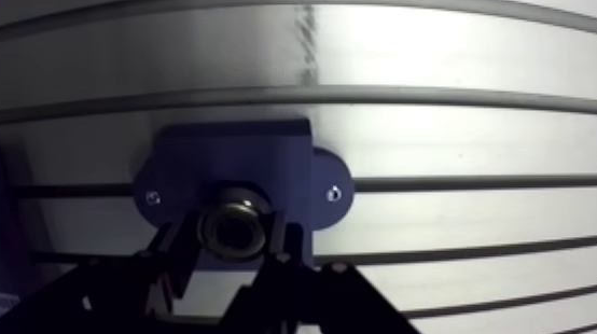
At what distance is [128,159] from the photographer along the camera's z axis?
0.702 feet

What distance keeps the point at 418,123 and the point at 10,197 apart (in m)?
0.25

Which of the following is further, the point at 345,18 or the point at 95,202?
the point at 95,202

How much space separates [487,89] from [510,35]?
0.03 meters

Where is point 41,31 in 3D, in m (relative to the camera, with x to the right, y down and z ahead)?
(-0.140, -0.075, 0.184)

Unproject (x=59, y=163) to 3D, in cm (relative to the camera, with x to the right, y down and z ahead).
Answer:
(-14.0, -0.4, 21.4)

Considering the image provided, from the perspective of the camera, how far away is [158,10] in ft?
0.61

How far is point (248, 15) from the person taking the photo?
18.6cm

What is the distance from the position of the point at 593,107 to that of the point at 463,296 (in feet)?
0.51

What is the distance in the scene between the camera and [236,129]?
194 mm

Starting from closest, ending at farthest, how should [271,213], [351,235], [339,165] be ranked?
[271,213]
[339,165]
[351,235]

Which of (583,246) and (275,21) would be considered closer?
(275,21)

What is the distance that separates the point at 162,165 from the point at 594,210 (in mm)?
275

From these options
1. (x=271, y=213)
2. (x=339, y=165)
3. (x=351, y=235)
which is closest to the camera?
(x=271, y=213)

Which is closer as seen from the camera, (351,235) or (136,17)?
(136,17)

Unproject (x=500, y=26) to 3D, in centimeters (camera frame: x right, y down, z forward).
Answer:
(10.4, -7.4, 18.7)

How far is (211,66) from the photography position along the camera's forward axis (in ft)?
0.64

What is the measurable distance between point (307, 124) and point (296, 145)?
0.01 m

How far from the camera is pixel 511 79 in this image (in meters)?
0.20

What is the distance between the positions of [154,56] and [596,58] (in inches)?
9.71

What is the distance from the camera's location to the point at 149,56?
19.2cm

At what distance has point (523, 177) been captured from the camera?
22.6 centimetres

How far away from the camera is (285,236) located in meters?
0.17
